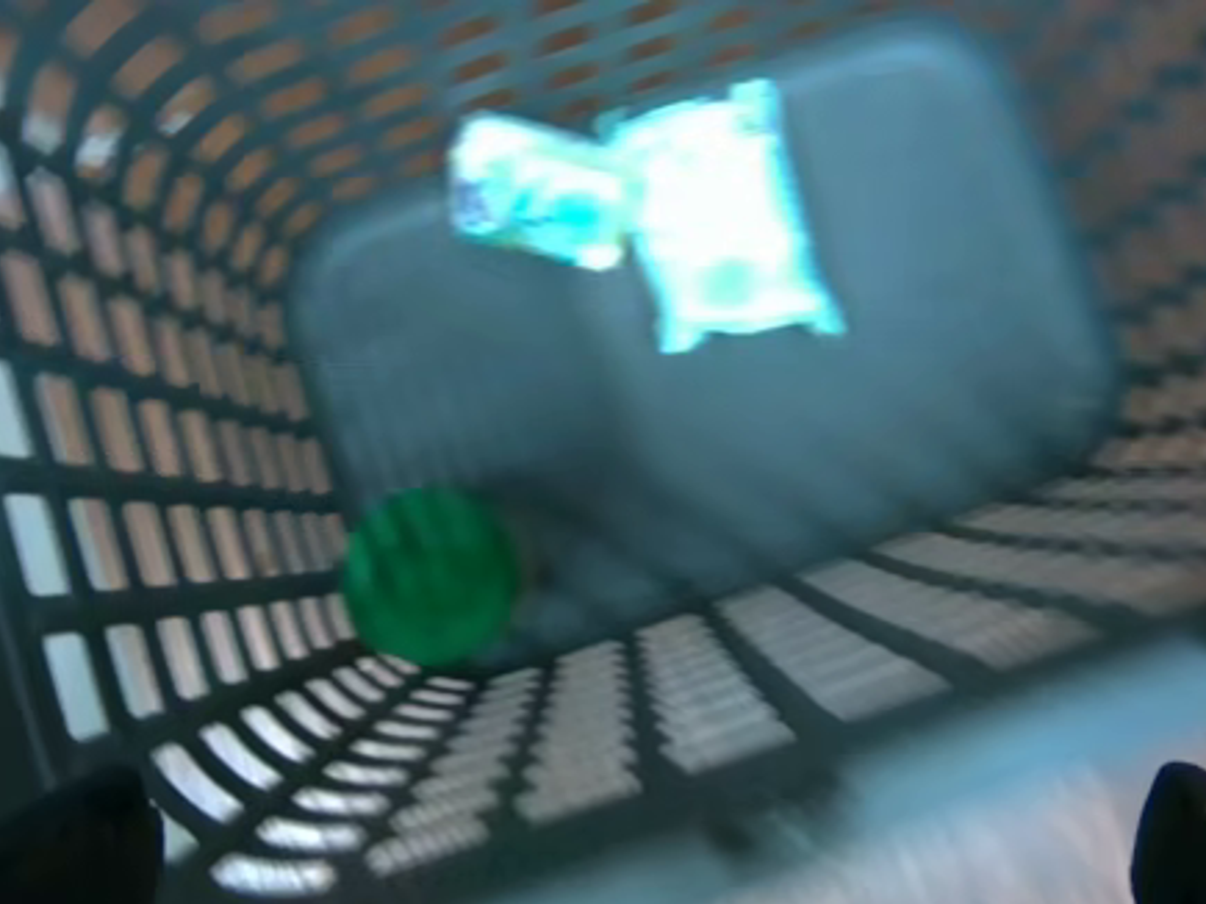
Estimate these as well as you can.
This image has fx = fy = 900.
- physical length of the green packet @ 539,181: 8 centimeters
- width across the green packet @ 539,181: 5 centimeters
